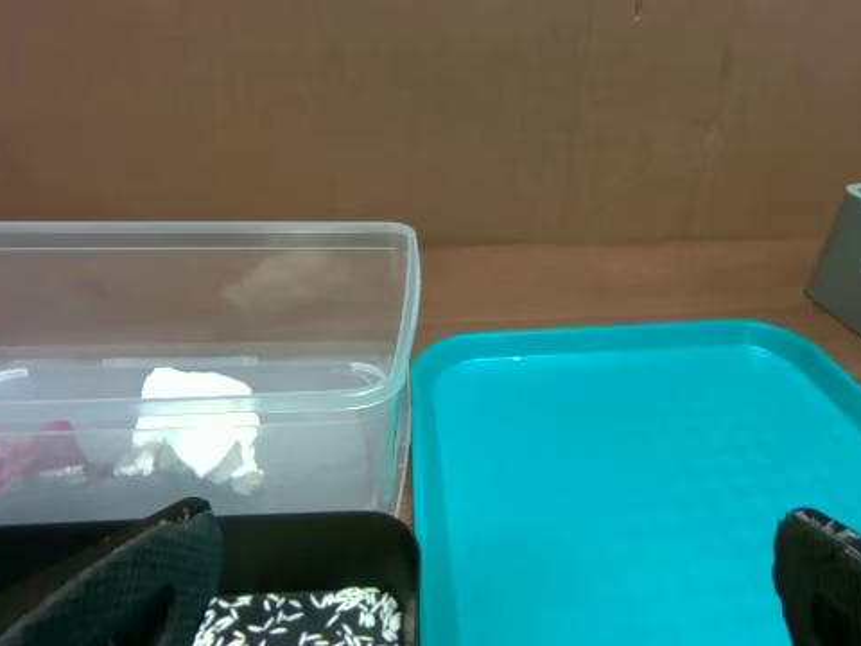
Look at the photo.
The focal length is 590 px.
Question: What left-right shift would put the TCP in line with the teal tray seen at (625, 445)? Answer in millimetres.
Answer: 76 right

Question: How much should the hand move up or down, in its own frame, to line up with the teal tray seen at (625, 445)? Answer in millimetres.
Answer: 150 down

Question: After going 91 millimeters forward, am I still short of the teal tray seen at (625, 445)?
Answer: Yes

